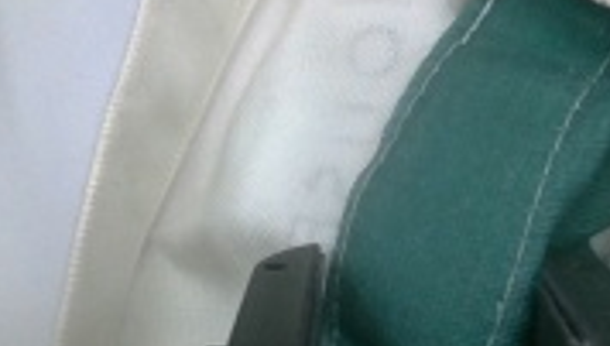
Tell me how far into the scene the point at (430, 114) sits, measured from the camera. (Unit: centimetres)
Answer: Around 10.2 centimetres.
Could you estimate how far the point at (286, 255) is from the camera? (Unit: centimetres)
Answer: Around 9.9 centimetres.
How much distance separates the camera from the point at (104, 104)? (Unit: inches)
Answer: Around 6.0 inches.
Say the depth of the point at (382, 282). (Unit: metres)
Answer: Around 0.092 metres.
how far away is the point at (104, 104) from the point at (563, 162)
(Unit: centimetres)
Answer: Around 9.4 centimetres.
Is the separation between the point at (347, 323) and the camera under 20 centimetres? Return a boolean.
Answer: True
